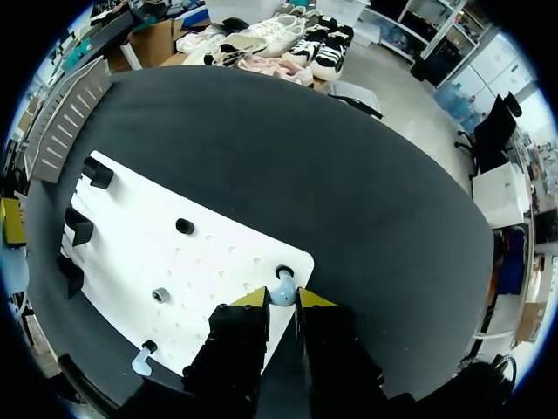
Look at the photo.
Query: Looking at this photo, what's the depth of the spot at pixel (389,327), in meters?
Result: 0.137m
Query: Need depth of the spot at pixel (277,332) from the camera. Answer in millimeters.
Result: 122mm
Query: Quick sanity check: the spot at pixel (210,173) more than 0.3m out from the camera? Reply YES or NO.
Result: NO
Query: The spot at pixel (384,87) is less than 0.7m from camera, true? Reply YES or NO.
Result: NO
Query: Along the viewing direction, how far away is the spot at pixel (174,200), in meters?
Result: 0.131m
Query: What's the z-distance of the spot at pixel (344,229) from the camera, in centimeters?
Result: 14.8cm
